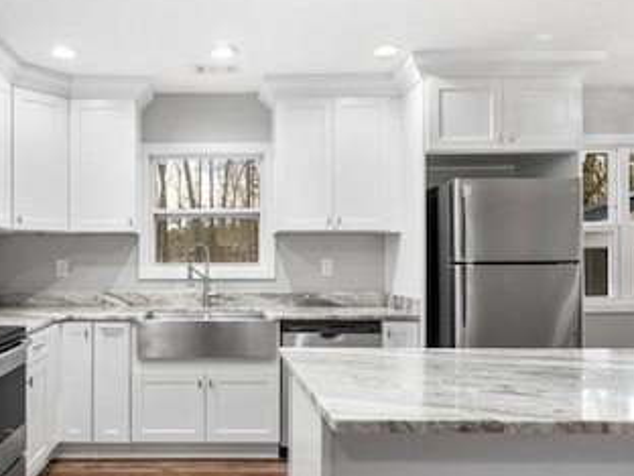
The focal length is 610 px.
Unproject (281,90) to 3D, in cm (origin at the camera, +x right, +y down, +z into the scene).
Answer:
(-25, -95, 405)

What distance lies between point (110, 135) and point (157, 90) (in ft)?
1.75

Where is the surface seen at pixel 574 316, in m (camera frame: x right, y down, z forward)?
(1.39, 0.44, 3.61)

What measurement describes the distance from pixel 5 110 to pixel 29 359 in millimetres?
1510

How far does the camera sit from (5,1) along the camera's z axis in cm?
271

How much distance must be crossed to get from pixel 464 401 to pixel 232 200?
327 centimetres

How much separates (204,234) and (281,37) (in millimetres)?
1618

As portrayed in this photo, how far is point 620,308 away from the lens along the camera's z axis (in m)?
4.64

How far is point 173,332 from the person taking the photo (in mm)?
3595

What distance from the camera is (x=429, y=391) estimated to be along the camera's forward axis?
1.48m

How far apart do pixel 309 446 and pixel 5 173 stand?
2.70 m

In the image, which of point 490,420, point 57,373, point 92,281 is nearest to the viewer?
point 490,420

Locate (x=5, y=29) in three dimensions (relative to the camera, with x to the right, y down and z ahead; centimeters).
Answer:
(-162, -108, 303)

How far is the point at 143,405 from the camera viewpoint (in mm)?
3568

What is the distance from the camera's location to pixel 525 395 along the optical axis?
1.47m

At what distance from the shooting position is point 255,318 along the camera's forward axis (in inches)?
149

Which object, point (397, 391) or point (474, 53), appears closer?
point (397, 391)

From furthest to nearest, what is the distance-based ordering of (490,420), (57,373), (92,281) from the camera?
(92,281) → (57,373) → (490,420)

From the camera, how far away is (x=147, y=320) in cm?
358

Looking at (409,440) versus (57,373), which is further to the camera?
(57,373)

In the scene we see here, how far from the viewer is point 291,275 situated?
4409mm

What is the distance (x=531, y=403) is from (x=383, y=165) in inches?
114

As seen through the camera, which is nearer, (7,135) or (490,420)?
(490,420)
